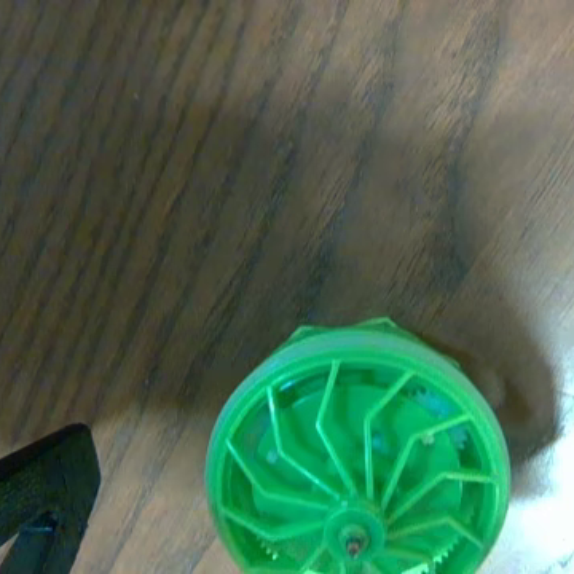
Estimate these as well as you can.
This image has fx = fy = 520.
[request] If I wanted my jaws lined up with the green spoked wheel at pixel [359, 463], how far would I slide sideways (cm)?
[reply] 0.3 centimeters right, roughly.
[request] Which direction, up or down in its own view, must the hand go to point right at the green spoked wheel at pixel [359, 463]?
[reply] Move up in the image.
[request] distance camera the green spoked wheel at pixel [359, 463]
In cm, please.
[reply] Somewhere near 8.1 centimeters.
